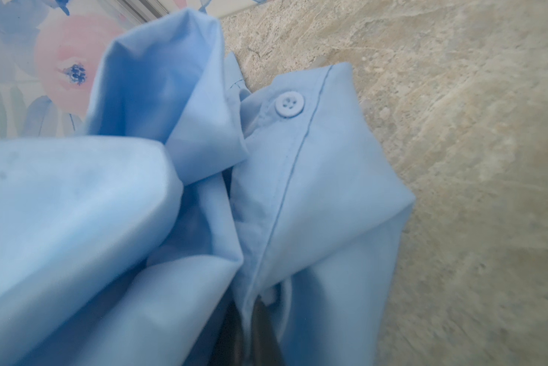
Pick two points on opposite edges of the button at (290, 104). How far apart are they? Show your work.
Physical size ~ 1.2 cm
Opposite edges: (275, 104), (304, 104)
Size in pixels = 304 - 275 = 29 px
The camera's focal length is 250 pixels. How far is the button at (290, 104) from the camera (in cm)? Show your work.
Depth = focal length * physical size / size in pixels = 250 * 1.2 / 29 = 10.3 cm
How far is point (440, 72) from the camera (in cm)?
14.2
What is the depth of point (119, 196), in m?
0.06
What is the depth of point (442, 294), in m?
0.11
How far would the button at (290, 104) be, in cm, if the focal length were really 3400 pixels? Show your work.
Depth = focal length * physical size / size in pixels = 3400 * 1.2 / 29 = 140.7 cm
